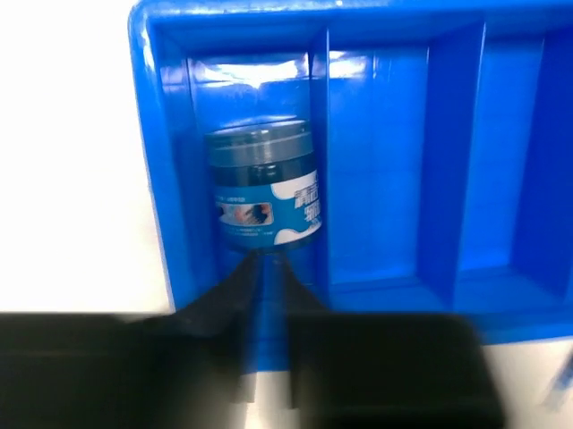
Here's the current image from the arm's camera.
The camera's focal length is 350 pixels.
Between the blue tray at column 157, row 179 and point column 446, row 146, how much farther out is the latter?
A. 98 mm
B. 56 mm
B

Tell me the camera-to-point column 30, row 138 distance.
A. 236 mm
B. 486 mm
A

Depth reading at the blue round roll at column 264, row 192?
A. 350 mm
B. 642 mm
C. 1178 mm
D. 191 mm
D

